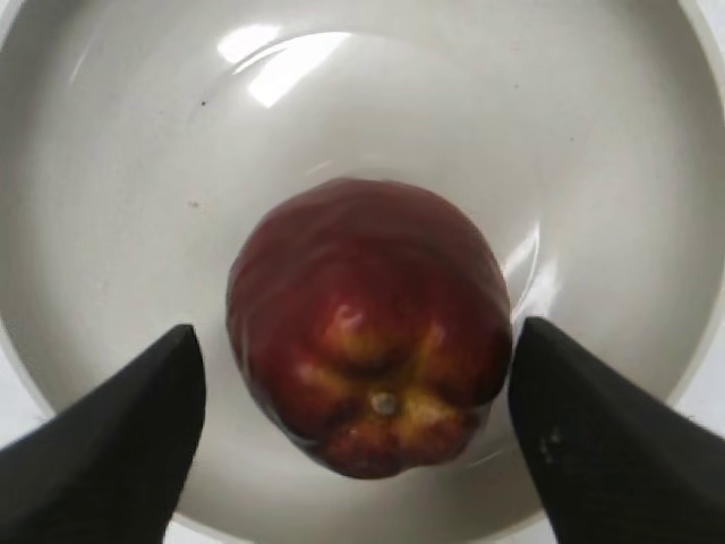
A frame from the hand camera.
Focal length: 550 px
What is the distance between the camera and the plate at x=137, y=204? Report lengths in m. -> roughly 0.161 m
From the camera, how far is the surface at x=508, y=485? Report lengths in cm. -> roughly 17.3 cm
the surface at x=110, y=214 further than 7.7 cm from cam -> yes
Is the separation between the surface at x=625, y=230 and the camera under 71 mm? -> no
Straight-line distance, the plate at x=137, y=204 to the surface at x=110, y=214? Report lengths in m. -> roughly 0.008 m
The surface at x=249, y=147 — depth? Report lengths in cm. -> roughly 15.9 cm
